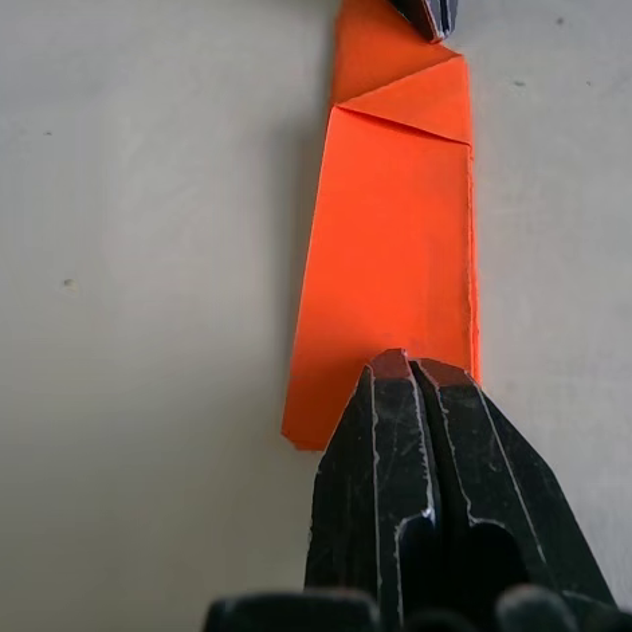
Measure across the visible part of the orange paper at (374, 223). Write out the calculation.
True span ≈ 3.6 cm
Opposite edges: (315, 215), (474, 237)
Span in pixels = √((474 − 315)² + (237 − 215)²) = 161 px
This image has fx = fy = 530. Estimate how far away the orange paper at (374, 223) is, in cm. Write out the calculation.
Depth = focal length × true span / span in pixels = 530 × 3.6 / 161 = 11.9 cm
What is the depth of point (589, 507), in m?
0.097
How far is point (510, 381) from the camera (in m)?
0.106
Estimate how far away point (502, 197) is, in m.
0.124
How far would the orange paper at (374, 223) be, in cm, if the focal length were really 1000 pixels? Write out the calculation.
Depth = focal length × true span / span in pixels = 1000 × 3.6 / 161 = 22.4 cm
